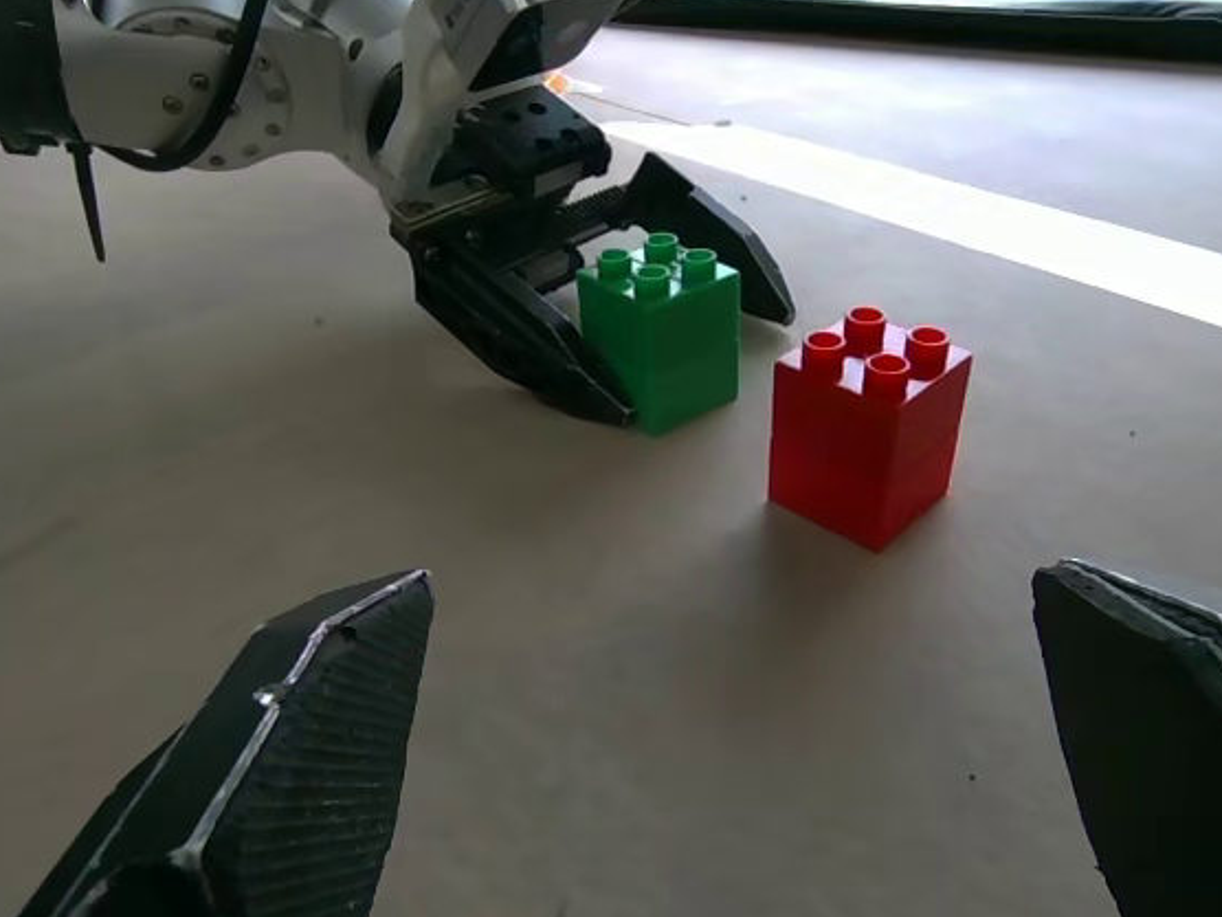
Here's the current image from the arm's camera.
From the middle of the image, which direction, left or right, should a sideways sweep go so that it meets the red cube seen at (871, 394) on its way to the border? right
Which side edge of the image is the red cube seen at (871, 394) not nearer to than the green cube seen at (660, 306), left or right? left
